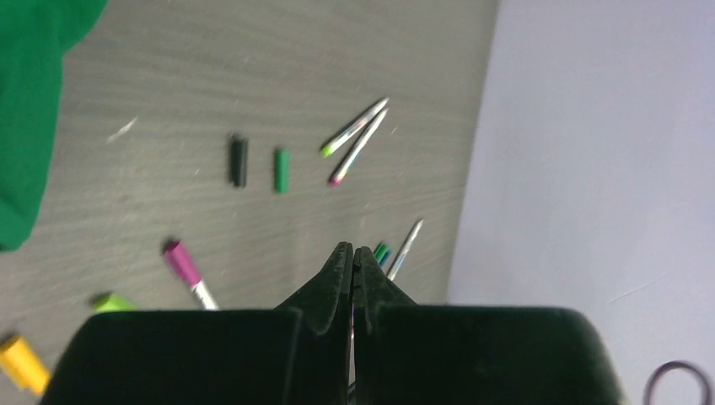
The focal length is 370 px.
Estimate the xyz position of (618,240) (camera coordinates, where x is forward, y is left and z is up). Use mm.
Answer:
(664, -481, -65)

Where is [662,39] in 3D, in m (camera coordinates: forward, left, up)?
(0.595, -0.503, 0.273)

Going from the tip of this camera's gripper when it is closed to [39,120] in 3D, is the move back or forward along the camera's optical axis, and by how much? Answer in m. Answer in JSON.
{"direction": "forward", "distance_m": 0.045}

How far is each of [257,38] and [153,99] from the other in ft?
0.340

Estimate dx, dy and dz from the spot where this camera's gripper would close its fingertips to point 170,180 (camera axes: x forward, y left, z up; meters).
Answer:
(0.123, 0.138, 0.036)

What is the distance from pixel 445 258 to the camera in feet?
2.580

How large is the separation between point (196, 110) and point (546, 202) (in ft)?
2.209

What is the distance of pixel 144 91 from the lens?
0.800 ft

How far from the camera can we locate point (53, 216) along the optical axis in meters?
0.219

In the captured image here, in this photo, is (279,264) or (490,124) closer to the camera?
(279,264)

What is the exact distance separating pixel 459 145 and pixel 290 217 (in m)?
0.442

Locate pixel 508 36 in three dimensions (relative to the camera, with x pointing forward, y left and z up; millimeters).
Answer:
(723, -303, 336)

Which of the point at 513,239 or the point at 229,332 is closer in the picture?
the point at 229,332

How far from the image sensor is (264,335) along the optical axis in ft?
0.107

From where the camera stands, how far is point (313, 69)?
1.183 ft

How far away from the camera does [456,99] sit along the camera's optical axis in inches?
25.58

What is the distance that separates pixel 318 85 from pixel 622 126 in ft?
1.887

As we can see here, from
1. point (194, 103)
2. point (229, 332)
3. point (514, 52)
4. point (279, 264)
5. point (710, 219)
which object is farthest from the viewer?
point (514, 52)

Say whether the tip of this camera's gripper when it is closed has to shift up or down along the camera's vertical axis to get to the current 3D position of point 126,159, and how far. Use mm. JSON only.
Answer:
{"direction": "up", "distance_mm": 48}

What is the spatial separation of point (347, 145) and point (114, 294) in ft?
0.894

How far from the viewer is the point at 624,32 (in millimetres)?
621

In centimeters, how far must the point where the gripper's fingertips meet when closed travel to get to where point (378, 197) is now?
36.6

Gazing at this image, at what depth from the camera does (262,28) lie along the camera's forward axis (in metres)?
0.305

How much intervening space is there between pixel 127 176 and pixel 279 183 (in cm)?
13.2

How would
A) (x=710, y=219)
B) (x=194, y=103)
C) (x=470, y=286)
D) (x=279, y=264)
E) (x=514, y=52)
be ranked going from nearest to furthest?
(x=194, y=103)
(x=279, y=264)
(x=710, y=219)
(x=514, y=52)
(x=470, y=286)

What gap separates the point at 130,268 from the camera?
0.262 m

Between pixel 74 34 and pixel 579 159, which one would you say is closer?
pixel 74 34
